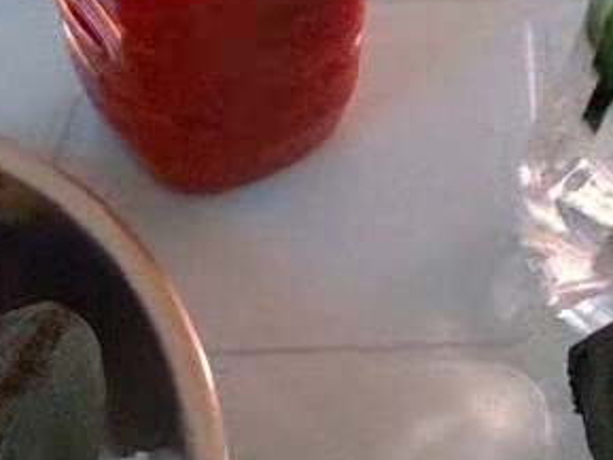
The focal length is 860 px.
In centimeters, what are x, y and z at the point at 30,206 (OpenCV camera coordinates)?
(-5.1, -0.4, 16.0)

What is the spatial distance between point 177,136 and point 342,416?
0.075 meters

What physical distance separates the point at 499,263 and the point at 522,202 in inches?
0.72

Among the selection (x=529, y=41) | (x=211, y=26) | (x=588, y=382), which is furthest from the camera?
(x=529, y=41)

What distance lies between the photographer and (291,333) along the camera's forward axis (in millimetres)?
179

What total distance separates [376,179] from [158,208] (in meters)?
0.052

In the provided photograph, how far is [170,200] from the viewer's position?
0.665ft

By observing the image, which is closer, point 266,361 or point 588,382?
point 588,382

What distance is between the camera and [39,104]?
0.223 m

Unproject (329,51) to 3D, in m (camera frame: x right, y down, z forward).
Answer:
(0.005, -0.038, 0.192)

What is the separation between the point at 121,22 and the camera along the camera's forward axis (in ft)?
0.569

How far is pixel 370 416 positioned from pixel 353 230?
0.049 meters

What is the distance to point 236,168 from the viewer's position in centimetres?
21.2

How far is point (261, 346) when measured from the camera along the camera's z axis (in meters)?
0.176

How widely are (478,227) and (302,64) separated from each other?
5.3 centimetres

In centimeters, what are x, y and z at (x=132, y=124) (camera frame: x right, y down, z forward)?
(-4.0, -2.4, 19.9)

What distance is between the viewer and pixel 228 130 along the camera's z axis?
0.197 m

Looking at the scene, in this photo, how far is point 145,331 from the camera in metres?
0.147

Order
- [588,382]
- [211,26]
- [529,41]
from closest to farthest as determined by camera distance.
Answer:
[588,382], [211,26], [529,41]

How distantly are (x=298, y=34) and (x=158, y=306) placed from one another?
69 millimetres

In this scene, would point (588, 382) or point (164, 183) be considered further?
point (164, 183)

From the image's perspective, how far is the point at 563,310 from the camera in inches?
7.14
